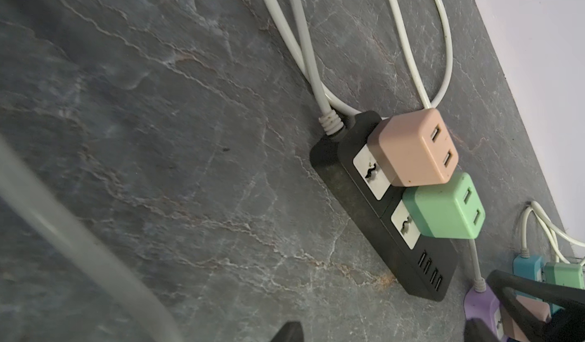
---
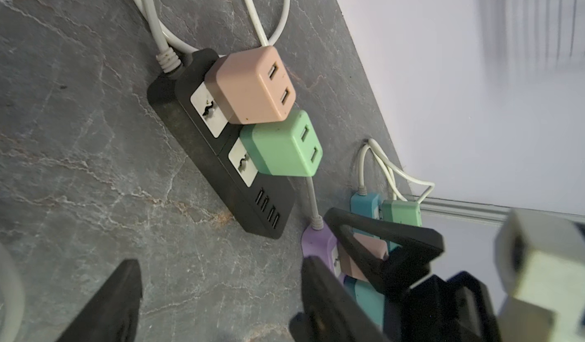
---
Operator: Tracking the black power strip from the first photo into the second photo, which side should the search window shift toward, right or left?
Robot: left
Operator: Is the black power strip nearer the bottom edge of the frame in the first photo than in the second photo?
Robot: yes
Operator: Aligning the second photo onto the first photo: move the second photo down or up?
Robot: down
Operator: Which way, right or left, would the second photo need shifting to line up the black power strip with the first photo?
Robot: right
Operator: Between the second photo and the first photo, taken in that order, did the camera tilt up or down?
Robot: up
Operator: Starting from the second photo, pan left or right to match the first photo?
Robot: left
